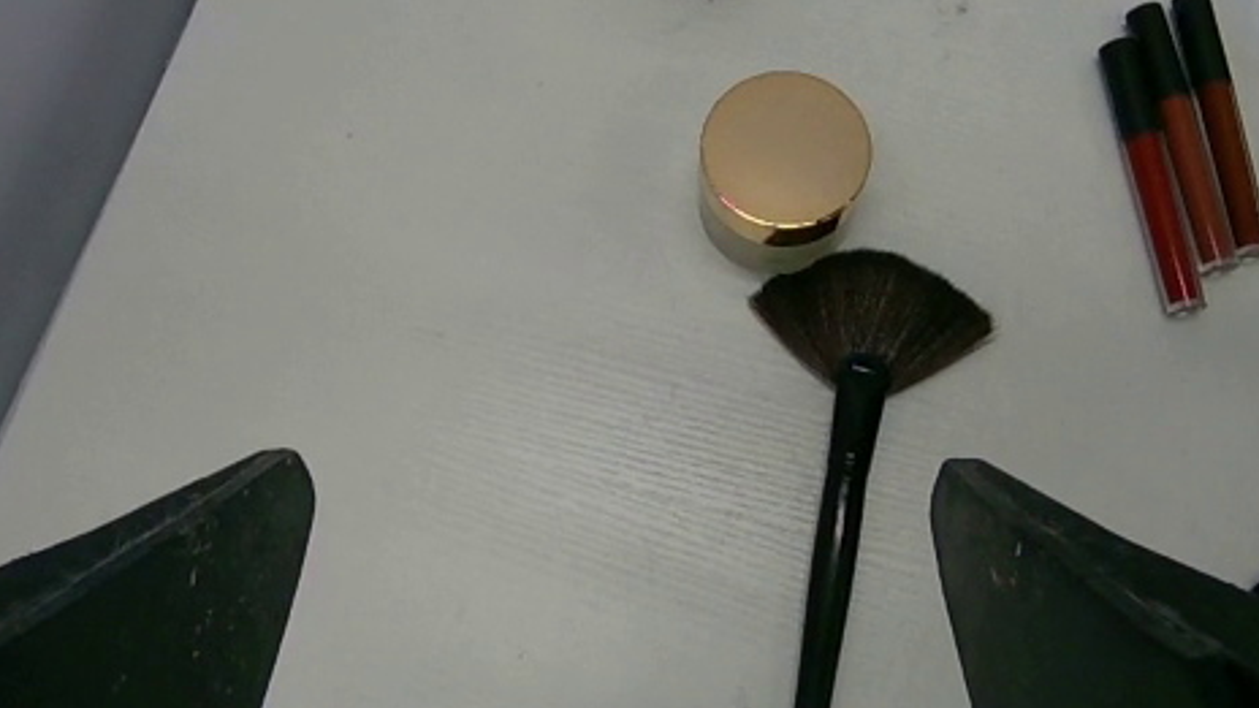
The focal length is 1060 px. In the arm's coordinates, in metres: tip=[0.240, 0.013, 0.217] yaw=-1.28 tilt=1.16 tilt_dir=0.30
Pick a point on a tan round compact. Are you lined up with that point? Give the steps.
Tan round compact: pixel (788, 150)
Spot straight below the gripper: (658, 581)
Offset right in the image ≈ 0.041 m
Offset up in the image ≈ 0.131 m
Image right, in the arm's axes = (cos(yaw), sin(yaw)) = (cos(-1.28), sin(-1.28)) = (0.287, -0.958)
Image up, in the arm's axes = (-sin(yaw), cos(yaw)) = (0.958, 0.287)
Move = offset right × image right + offset up × image up = 0.041 × (0.287, -0.958) + 0.131 × (0.958, 0.287) = (0.137, -0.002) m
Target = tip + move = (0.240, 0.013) + (0.137, -0.002) = (0.377, 0.011) m
Distance to move = √(0.137² + (-0.002)²) = 0.137 m
Lined up (within 0.02 m)? 0.137 ≥ 0.02, so no
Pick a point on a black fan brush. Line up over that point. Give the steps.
Black fan brush: pixel (866, 318)
Spot straight below the gripper: (658, 581)
Offset right in the image ≈ 0.069 m
Offset up in the image ≈ 0.086 m
Image right, in the arm's axes = (cos(yaw), sin(yaw)) = (cos(-1.28), sin(-1.28)) = (0.287, -0.958)
Image up, in the arm's axes = (-sin(yaw), cos(yaw)) = (0.958, 0.287)
Move = offset right × image right + offset up × image up = 0.069 × (0.287, -0.958) + 0.086 × (0.958, 0.287) = (0.102, -0.041) m
Target = tip + move = (0.240, 0.013) + (0.102, -0.041) = (0.342, -0.028) m
Distance to move = √(0.102² + (-0.041)²) = 0.110 m
Lined up to begin with (within 0.02 m)? 0.110 ≥ 0.02, so no
